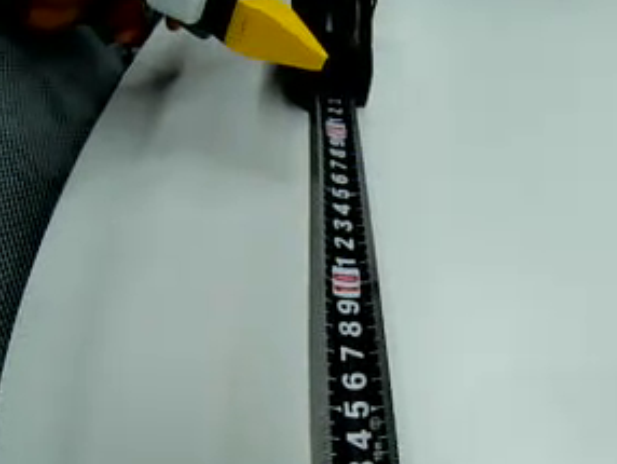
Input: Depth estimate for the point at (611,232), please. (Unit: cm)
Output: About 18.9cm
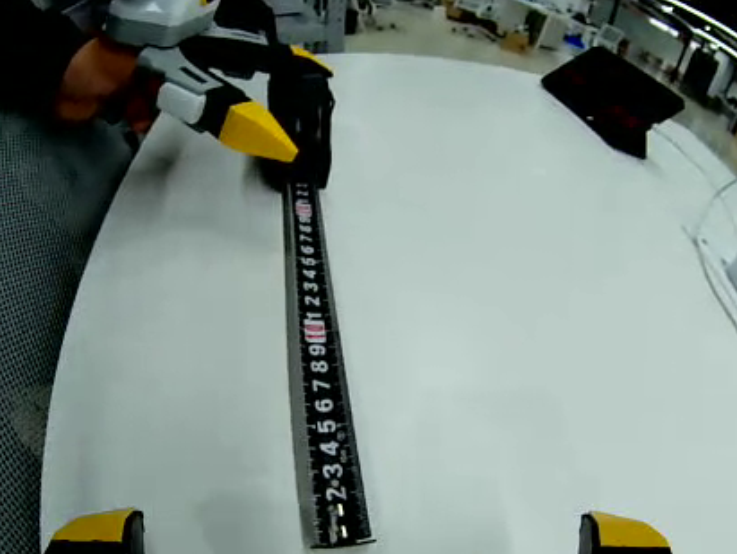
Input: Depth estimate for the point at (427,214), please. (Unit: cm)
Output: About 26.6cm
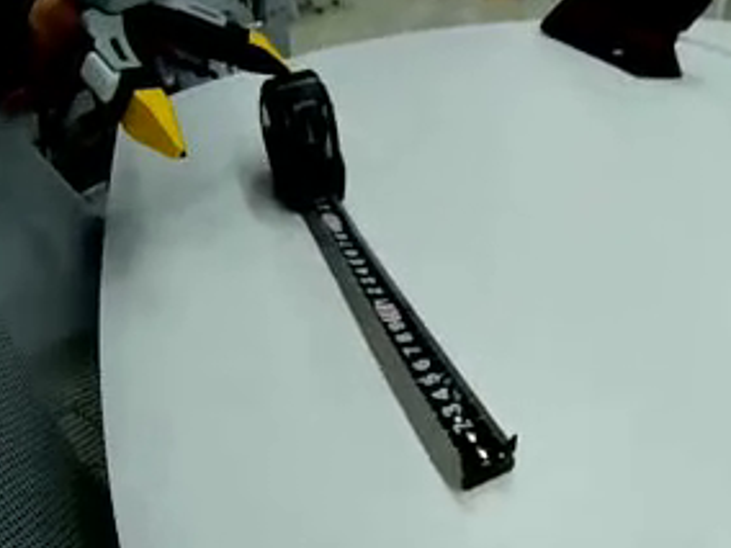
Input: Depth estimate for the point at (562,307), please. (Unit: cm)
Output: About 28.1cm
